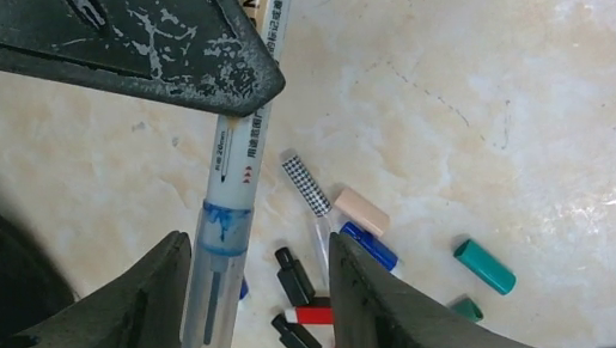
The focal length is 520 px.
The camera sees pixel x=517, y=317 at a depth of 27.7 cm.
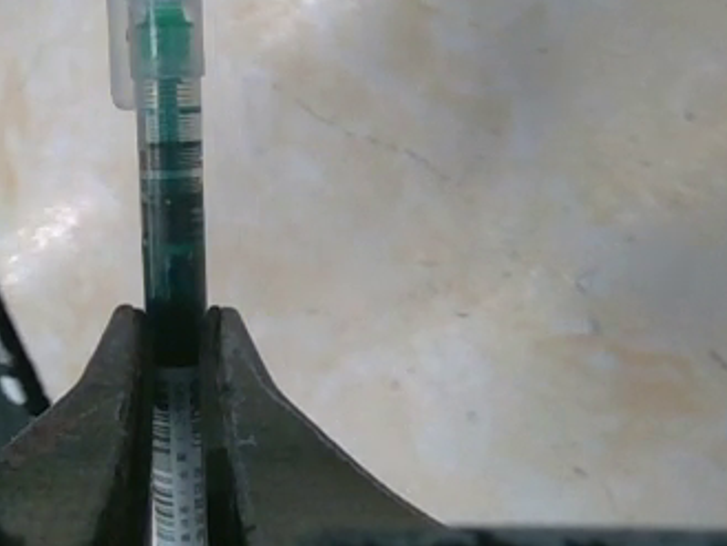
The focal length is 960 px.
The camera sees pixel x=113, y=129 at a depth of 29.9 cm.
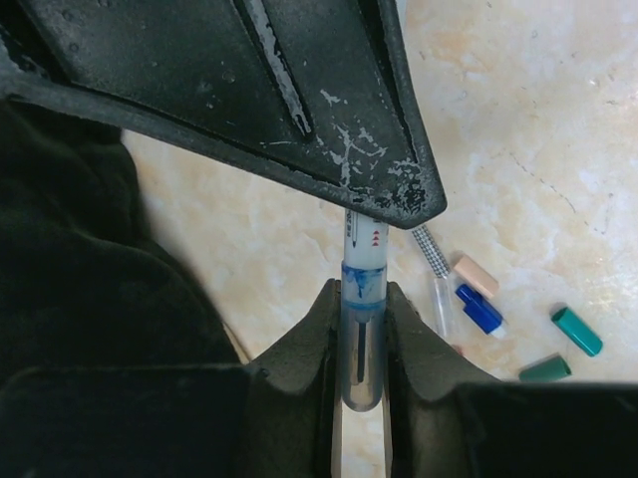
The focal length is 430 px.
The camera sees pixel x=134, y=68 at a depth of 7.7 cm.
